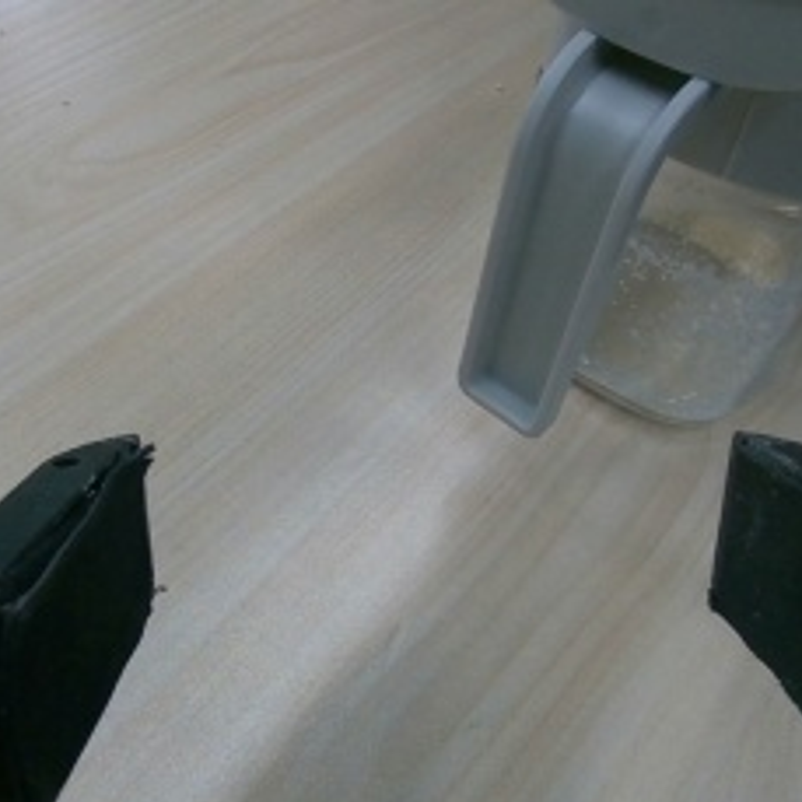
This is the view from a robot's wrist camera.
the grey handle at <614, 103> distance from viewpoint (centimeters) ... 12
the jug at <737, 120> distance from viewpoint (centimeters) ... 12
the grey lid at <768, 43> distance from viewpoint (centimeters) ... 10
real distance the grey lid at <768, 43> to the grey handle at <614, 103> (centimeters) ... 2
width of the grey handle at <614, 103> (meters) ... 0.02
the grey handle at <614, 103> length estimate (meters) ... 0.07
